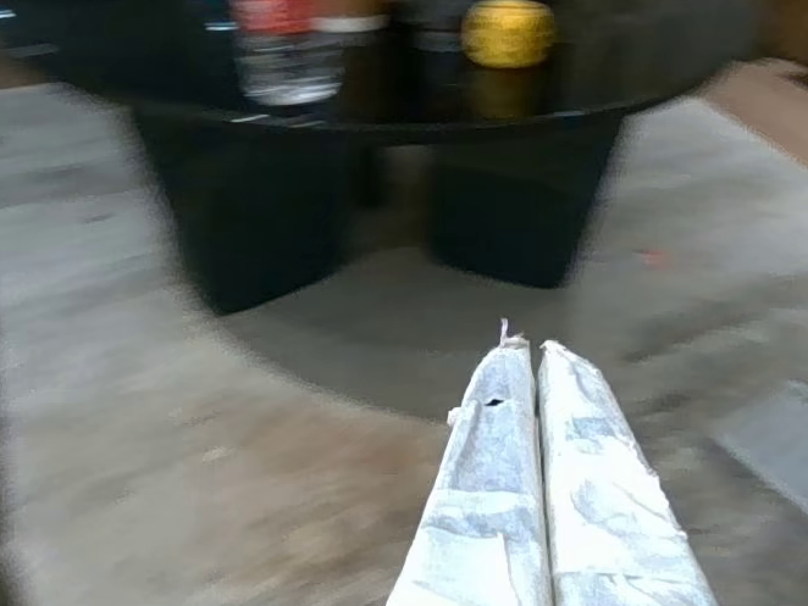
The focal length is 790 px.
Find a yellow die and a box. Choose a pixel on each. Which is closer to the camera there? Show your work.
Yellow die: at (508, 27), depth ≈ 74.3 cm
Box: at (801, 5), depth ≈ 190.5 cm
Comparison: 74.3 < 190.5
Closer to the camera: yellow die
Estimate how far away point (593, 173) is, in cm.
107.5
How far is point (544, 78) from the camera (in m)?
0.762
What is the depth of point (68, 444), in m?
0.965
